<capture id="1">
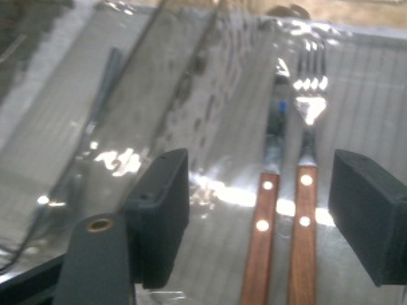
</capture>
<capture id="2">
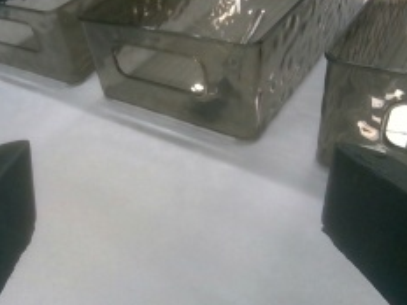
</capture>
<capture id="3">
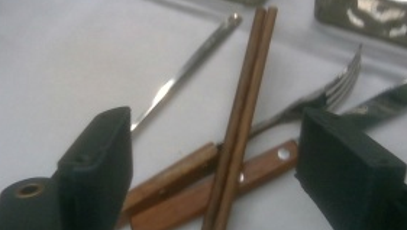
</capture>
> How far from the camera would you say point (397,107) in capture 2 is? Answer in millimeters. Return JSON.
{"result_mm": 204}
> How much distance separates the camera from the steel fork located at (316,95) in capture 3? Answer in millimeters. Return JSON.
{"result_mm": 184}
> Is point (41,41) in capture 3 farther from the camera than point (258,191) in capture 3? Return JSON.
{"result": true}
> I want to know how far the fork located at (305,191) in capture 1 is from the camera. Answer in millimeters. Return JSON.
{"result_mm": 196}
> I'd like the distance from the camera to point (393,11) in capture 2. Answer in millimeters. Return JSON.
{"result_mm": 317}
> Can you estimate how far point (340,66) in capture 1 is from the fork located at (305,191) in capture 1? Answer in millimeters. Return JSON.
{"result_mm": 114}
